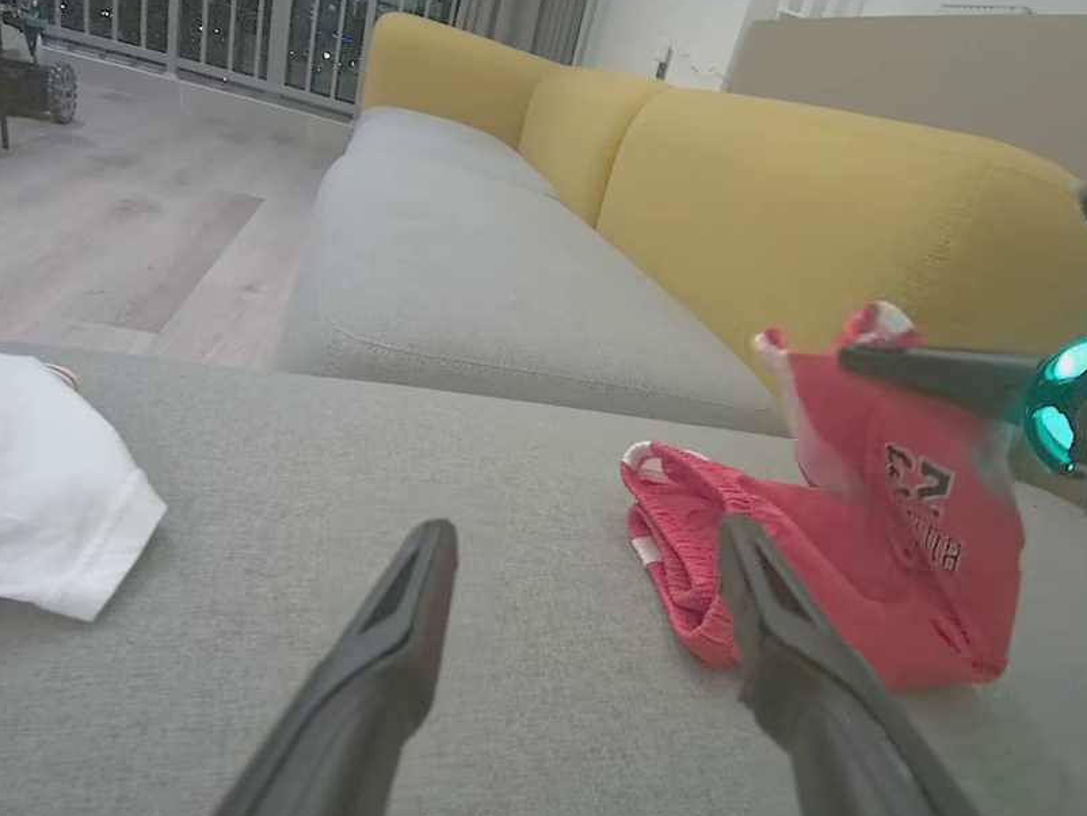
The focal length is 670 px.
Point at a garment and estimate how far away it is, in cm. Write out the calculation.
Position in the image: (897, 530)
Edge pixels: (625, 484), (1022, 532)
Size in the image = sqrt((1022 - 625)**2 + (532 - 484)**2) = 400 px
True size ~ 17.9 cm
Depth = focal length * true size / size in the image = 670 * 17.9 / 400 = 30.0 cm
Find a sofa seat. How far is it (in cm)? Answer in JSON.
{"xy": [464, 293], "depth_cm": 70.4}
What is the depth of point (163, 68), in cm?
306.8
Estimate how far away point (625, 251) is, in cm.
140.3
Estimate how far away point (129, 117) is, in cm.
255.2
